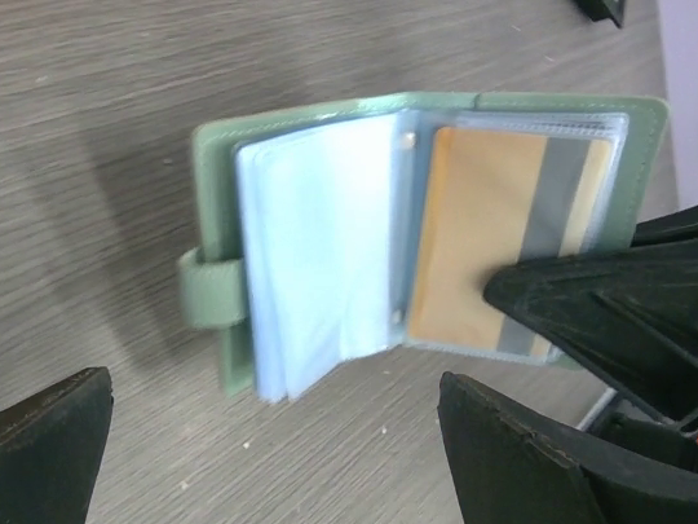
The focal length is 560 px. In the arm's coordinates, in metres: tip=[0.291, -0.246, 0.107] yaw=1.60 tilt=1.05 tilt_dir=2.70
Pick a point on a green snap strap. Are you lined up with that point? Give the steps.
Green snap strap: at (212, 281)
Where the gripper would land if it went straight down: (128, 359)
Gap right in the picture ≈ 0.001 m
Gap up in the picture ≈ 0.028 m
Picture right, in the arm's axes = (cos(yaw), sin(yaw)) = (cos(1.60), sin(1.60)) = (-0.029, 1.000)
Picture up, in the arm's axes = (-sin(yaw), cos(yaw)) = (-1.000, -0.029)
Move = gap right × picture right + gap up × picture up = 0.001 × (-0.029, 1.000) + 0.028 × (-1.000, -0.029) = (-0.028, 0.000) m
Target = tip + move = (0.291, -0.246) + (-0.028, 0.000) = (0.263, -0.246) m
Length of the move = √((-0.028)² + 0.000²) = 0.028 m
Lined up (within 0.02 m)? 0.028 ≥ 0.02, so no
